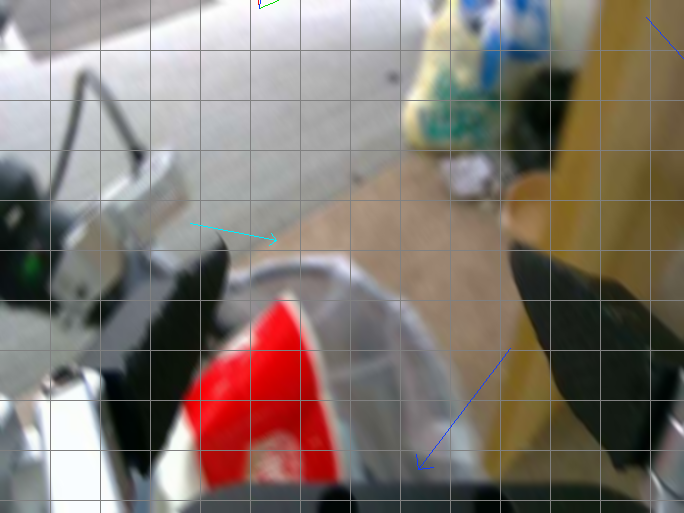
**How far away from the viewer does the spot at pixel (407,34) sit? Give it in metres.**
Looks like 1.56 metres.

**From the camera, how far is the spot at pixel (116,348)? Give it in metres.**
The camera is 0.07 metres from the spot at pixel (116,348).

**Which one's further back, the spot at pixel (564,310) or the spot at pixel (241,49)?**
My answer is the spot at pixel (241,49).

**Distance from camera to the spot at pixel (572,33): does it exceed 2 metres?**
no

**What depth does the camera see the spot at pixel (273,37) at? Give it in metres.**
1.76 metres, roughly.

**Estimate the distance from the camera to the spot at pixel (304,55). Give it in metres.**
I'd estimate 1.59 metres.

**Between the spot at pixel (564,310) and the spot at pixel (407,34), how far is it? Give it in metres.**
Around 1.67 metres.

